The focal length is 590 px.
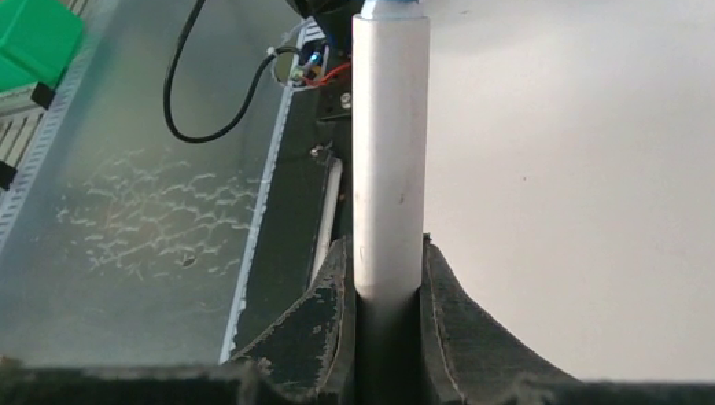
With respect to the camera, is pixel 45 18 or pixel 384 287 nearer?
pixel 384 287

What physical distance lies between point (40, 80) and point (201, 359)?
20.39 inches

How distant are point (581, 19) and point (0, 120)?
742mm

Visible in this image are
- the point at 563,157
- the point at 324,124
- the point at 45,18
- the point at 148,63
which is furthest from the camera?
the point at 45,18

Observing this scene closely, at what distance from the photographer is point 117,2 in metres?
0.860

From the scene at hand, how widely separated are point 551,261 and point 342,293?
0.309 metres

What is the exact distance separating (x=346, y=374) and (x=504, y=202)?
365 mm

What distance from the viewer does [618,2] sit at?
0.471 meters

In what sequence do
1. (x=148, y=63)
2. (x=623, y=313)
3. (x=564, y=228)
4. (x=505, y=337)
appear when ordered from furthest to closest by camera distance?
(x=148, y=63) → (x=564, y=228) → (x=623, y=313) → (x=505, y=337)

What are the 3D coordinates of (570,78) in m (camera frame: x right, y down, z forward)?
(0.168, -0.097, 0.453)

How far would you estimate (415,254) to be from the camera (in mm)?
104

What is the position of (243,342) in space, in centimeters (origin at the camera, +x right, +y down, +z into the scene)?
(-8.5, 10.6, 45.8)

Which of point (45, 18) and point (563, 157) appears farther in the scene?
point (45, 18)

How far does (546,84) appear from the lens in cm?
46.1

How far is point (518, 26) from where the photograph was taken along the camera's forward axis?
505mm

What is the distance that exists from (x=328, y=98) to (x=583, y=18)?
23.4 cm

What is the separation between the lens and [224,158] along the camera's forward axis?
1.901ft

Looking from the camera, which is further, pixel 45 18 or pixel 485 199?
pixel 45 18

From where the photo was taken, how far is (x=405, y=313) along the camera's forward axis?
10.7 centimetres

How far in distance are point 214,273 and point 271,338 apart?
43.5 centimetres

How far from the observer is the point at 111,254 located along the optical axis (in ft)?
1.904

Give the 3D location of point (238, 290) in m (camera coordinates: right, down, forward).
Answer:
(-0.095, 0.071, 0.488)

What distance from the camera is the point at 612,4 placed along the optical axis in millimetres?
472
